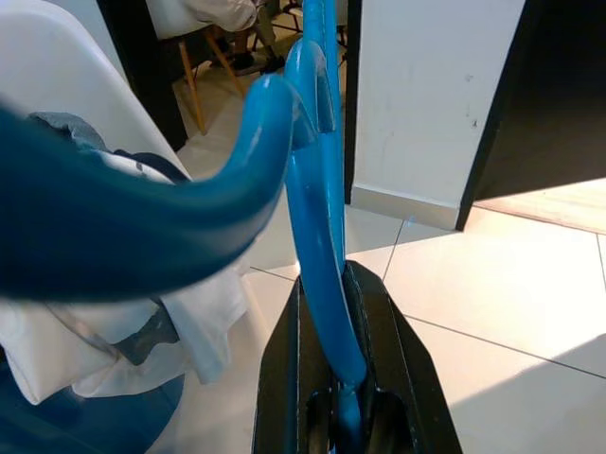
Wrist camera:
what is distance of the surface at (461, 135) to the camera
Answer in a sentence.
Along the camera's viewing axis, the surface at (461, 135) is 0.941 metres out.

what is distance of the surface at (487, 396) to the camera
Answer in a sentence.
Along the camera's viewing axis, the surface at (487, 396) is 0.823 metres out.

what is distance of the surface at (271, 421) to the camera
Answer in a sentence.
Along the camera's viewing axis, the surface at (271, 421) is 0.063 metres out.

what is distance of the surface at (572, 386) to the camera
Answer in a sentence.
Along the camera's viewing axis, the surface at (572, 386) is 0.829 metres out.

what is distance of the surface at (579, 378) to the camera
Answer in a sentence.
Along the camera's viewing axis, the surface at (579, 378) is 0.837 metres out.

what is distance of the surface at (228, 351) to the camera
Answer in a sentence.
Along the camera's viewing axis, the surface at (228, 351) is 0.337 metres out.

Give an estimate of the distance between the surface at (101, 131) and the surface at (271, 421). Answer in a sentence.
The estimated distance from the surface at (271, 421) to the surface at (101, 131) is 0.505 metres.

